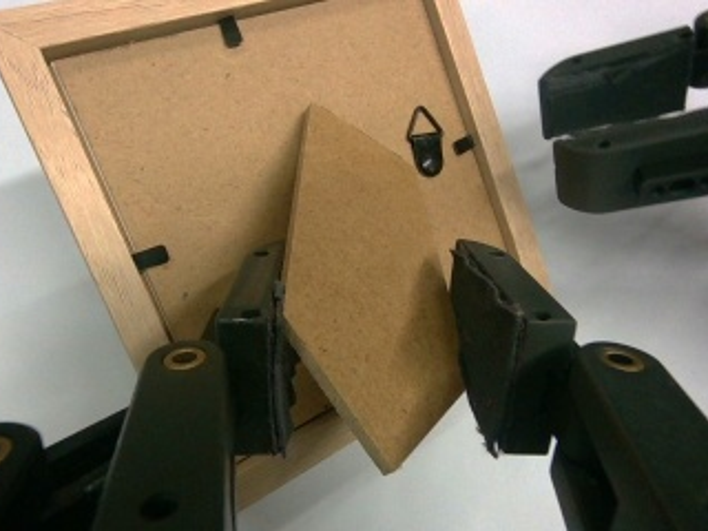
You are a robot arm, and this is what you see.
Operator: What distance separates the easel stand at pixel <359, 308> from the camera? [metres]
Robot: 0.087
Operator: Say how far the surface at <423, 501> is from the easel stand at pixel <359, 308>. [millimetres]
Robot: 85
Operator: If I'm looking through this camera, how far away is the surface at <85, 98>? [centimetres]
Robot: 10.3
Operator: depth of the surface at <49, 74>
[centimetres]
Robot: 9.5
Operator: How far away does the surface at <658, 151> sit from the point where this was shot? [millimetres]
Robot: 120
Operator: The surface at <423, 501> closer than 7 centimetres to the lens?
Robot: no
